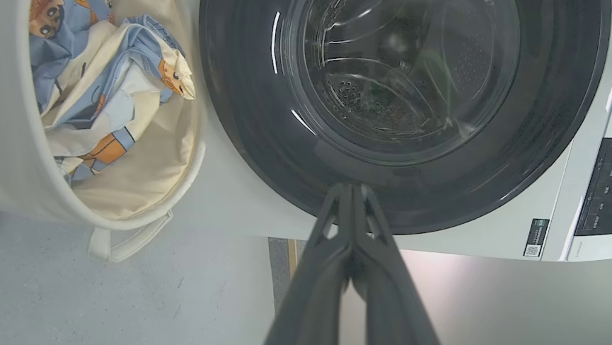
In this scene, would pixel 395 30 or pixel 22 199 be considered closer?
pixel 22 199

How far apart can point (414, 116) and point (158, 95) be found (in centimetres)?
31.9

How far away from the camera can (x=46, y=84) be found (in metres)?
0.31

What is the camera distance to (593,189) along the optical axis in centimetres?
44.8

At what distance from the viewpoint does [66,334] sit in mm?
599

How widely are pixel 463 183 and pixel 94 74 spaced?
426 mm

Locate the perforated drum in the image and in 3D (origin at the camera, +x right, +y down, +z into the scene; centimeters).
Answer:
[371, 103], at (9.3, -9.8, 48.3)

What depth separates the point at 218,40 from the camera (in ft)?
1.48

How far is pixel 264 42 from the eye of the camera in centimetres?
46.0

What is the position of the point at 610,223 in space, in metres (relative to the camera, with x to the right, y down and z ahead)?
(0.464, 0.081, 0.458)

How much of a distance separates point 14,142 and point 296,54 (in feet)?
1.03

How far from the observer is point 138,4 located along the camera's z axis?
45.5cm

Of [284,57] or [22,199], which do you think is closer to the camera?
[22,199]

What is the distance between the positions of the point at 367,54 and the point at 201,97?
24.2 cm

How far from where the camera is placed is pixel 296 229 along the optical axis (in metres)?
0.58

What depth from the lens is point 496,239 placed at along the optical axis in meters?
0.49

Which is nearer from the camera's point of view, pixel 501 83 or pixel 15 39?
pixel 15 39

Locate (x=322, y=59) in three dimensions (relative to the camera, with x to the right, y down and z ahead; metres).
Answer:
(0.024, -0.160, 0.483)
